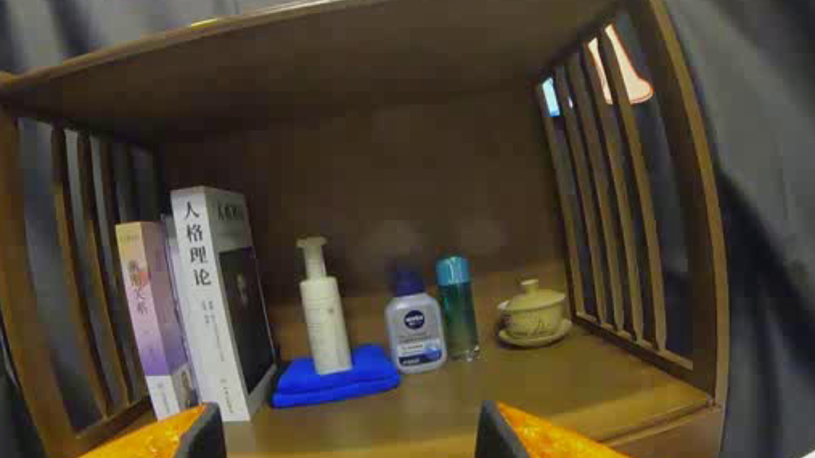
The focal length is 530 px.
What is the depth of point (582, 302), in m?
0.631
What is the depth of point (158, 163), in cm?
70.5
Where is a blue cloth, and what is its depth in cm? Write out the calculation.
Position in the image: (306, 388)
Endpoints: (274, 388), (393, 364)
Size in pixels = √((393 - 274)² + (388 - 364)²) = 121 px
Real size ≈ 12.7 cm
Distance from the camera = focal length × real size / size in pixels = 530 × 12.7 / 121 = 55.6 cm
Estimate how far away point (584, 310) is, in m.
0.627
